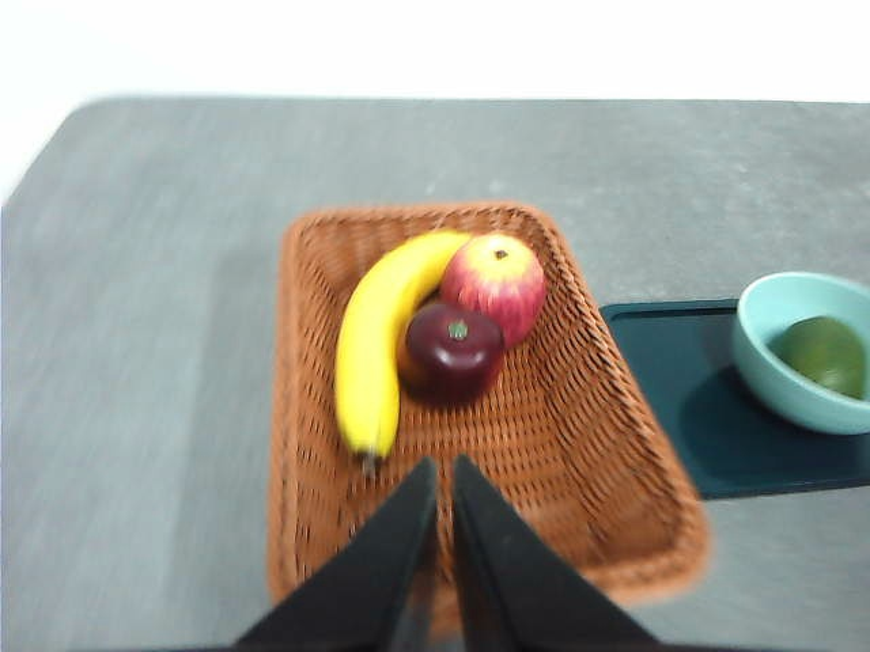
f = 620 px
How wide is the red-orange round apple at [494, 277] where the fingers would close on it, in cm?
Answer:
6.5 centimeters
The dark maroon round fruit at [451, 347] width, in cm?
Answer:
6.0 centimeters
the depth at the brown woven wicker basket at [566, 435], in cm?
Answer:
36.5 centimeters
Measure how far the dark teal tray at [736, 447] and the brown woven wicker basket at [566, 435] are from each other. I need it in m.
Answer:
0.112 meters
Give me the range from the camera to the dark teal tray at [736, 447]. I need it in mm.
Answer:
386 millimeters
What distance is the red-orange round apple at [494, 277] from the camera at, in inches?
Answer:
15.0 inches
